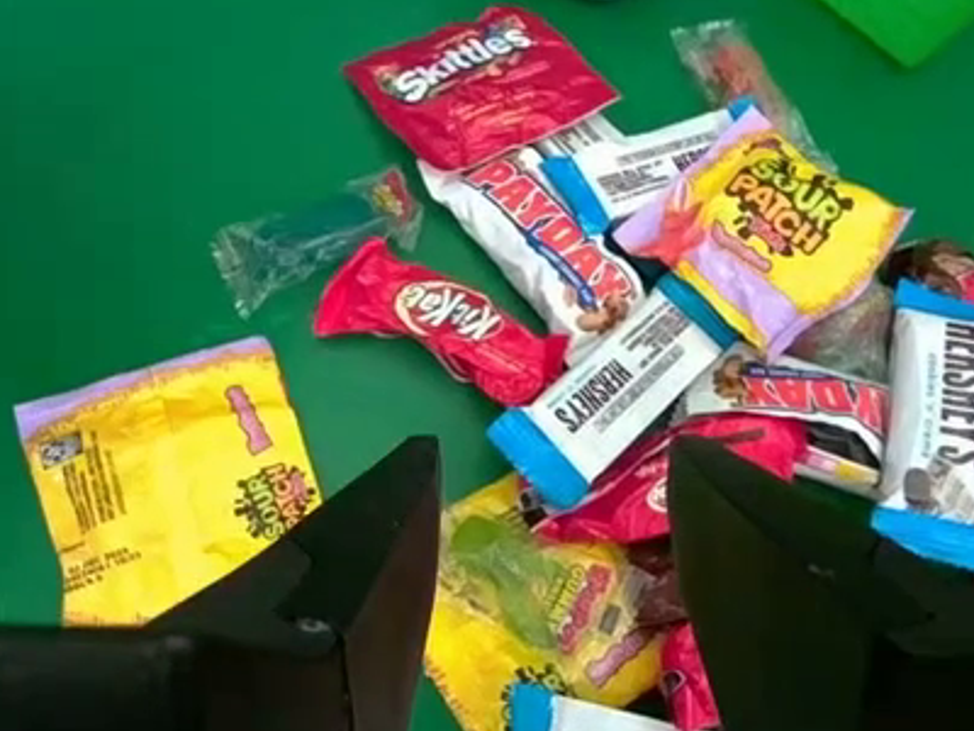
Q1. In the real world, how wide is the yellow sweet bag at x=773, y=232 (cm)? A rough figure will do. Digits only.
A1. 7

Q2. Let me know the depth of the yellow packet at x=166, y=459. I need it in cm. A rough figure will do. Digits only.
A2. 24

